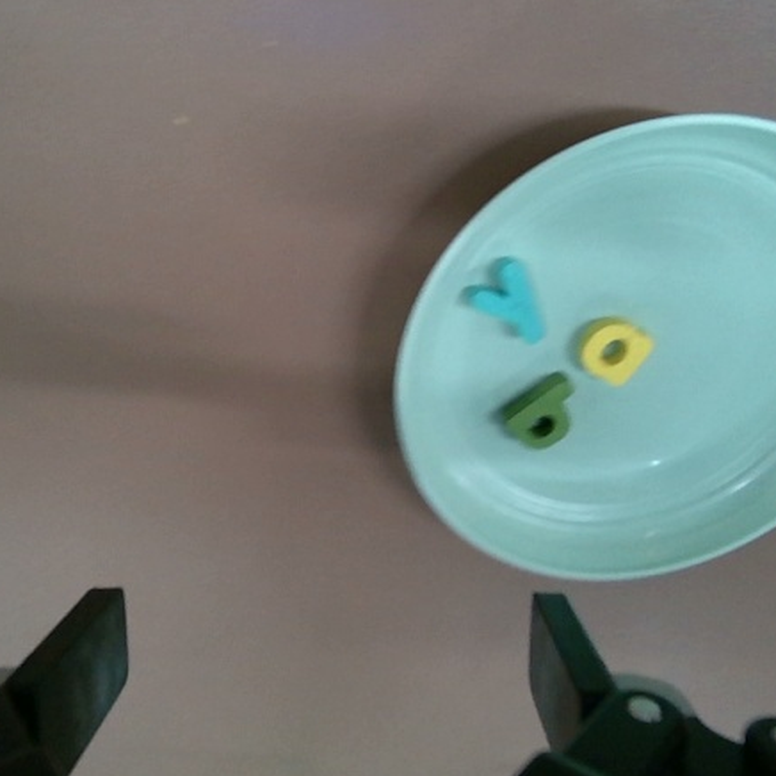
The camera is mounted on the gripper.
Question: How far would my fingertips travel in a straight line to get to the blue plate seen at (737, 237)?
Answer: The gap from the gripper tips to the blue plate seen at (737, 237) is around 8.0 inches.

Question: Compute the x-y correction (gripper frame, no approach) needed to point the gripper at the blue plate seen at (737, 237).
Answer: Aligning the claw with the blue plate seen at (737, 237) in the tool frame takes 5.8 inches right and 3.7 inches up.

